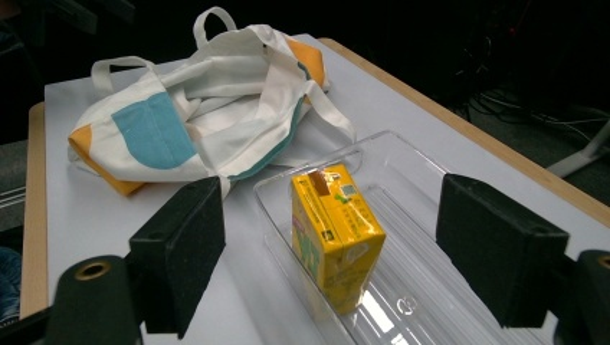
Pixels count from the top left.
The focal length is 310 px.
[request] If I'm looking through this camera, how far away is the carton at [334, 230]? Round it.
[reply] 18 centimetres
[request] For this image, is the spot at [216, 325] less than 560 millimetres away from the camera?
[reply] yes
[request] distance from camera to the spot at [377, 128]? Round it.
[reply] 45 centimetres
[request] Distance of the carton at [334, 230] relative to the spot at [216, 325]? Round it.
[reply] 15 centimetres
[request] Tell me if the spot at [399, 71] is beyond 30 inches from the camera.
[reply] yes
